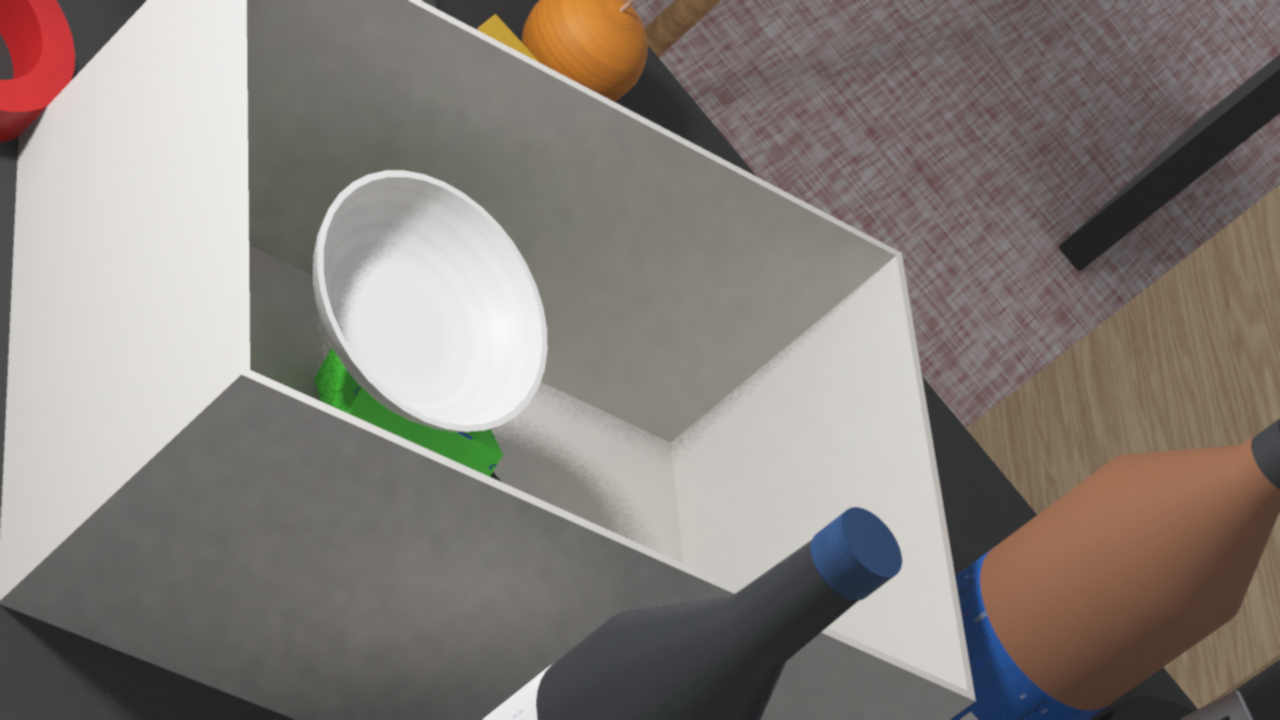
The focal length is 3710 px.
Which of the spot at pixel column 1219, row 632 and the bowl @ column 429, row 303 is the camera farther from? the spot at pixel column 1219, row 632
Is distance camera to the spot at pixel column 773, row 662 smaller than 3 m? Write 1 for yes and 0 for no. 1
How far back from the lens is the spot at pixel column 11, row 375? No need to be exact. approximately 1.6 m
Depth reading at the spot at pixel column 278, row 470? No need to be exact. approximately 1.4 m
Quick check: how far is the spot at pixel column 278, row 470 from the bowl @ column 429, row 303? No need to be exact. approximately 0.2 m
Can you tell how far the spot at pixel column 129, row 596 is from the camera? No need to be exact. approximately 1.5 m
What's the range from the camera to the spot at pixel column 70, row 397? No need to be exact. approximately 1.5 m
